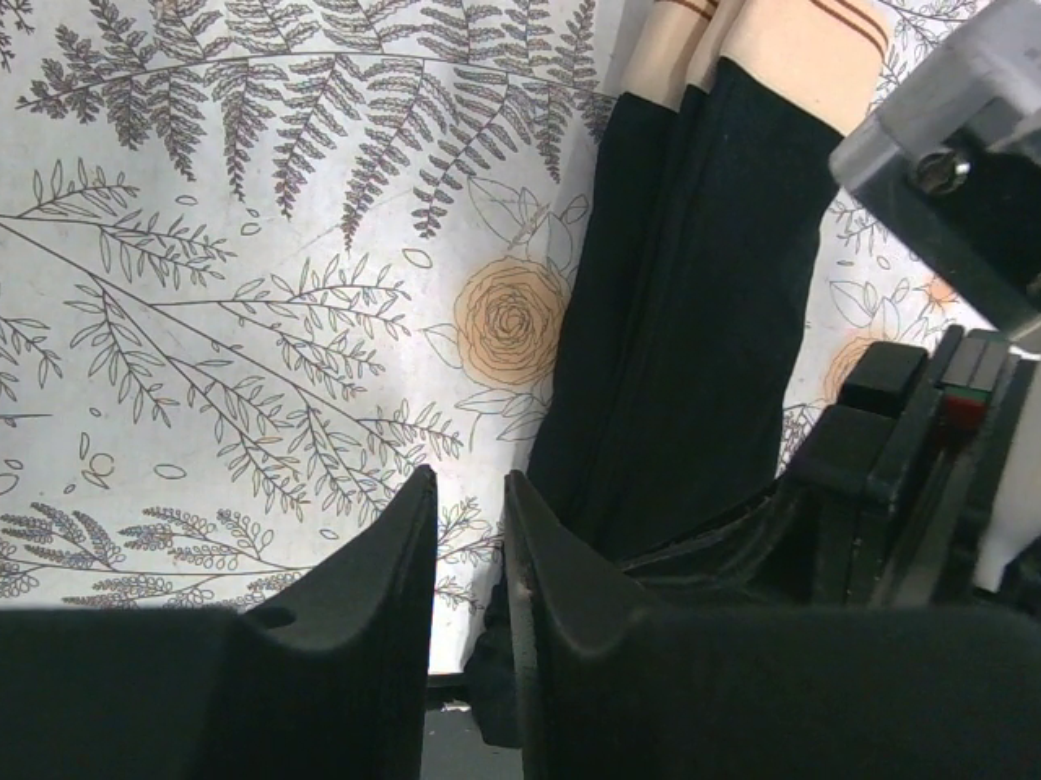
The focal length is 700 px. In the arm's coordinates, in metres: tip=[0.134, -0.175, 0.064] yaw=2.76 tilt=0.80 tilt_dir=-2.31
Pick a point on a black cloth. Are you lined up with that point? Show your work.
Black cloth: pixel (659, 437)
Spot straight below the gripper: (405, 433)
Offset right in the image ~ 0.073 m
Offset up in the image ~ -0.003 m
Image right, in the arm's axes = (cos(yaw), sin(yaw)) = (cos(2.76), sin(2.76)) = (-0.928, 0.372)
Image up, in the arm's axes = (-sin(yaw), cos(yaw)) = (-0.372, -0.928)
Move = offset right * image right + offset up * image up = 0.073 * (-0.928, 0.372) + (-0.003) * (-0.372, -0.928) = (-0.067, 0.030) m
Goal = tip + move = (0.134, -0.175) + (-0.067, 0.030) = (0.067, -0.145) m
Length of the move = sqrt((-0.067)**2 + 0.030**2) = 0.073 m
Lined up (within 0.02 m)? 0.073 >= 0.02, so no
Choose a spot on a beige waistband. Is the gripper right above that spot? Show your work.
Beige waistband: pixel (807, 44)
Spot straight below the gripper: (405, 433)
Offset right in the image ~ 0.112 m
Offset up in the image ~ 0.112 m
Image right, in the arm's axes = (cos(yaw), sin(yaw)) = (cos(2.76), sin(2.76)) = (-0.928, 0.372)
Image up, in the arm's axes = (-sin(yaw), cos(yaw)) = (-0.372, -0.928)
Move = offset right * image right + offset up * image up = 0.112 * (-0.928, 0.372) + 0.112 * (-0.372, -0.928) = (-0.146, -0.062) m
Goal = tip + move = (0.134, -0.175) + (-0.146, -0.062) = (-0.012, -0.237) m
Length of the move = sqrt((-0.146)**2 + (-0.062)**2) = 0.159 m
Lined up (within 0.02 m)? 0.159 >= 0.02, so no
